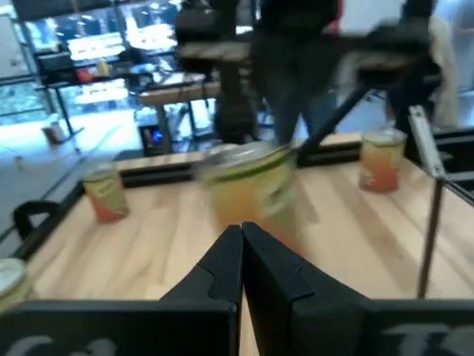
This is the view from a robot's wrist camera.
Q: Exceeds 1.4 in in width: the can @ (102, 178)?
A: Yes.
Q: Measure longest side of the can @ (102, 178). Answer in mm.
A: 109 mm.
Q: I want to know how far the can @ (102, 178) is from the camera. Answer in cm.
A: 57.1 cm.
